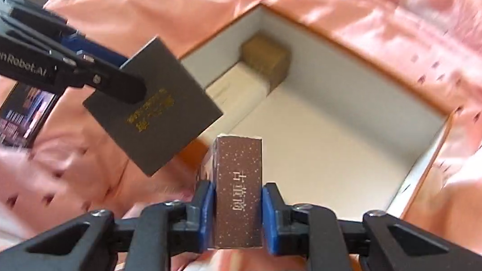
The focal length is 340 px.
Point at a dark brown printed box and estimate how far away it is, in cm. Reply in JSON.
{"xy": [234, 161], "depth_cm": 13.7}
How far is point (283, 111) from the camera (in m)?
0.472
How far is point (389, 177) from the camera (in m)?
0.407
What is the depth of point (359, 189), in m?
0.400
